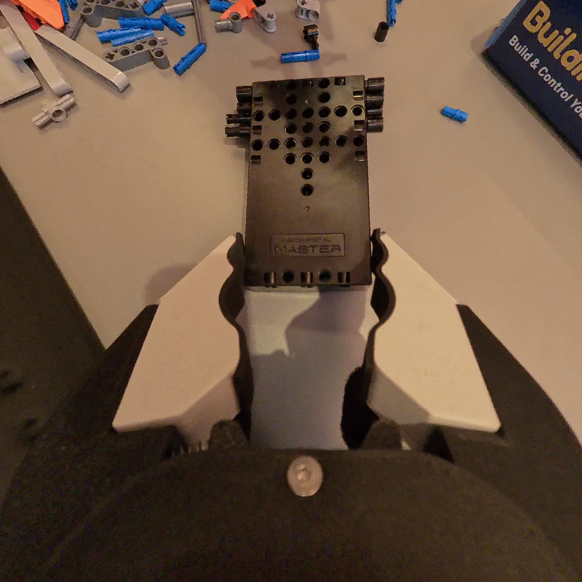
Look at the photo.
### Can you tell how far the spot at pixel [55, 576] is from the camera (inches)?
1.8

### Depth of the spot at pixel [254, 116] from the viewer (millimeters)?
149

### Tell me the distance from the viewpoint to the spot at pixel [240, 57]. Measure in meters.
0.176

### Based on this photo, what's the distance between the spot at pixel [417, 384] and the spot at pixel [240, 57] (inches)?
8.0

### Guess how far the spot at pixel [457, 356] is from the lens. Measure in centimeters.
7.4

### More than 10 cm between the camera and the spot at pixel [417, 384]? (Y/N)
N

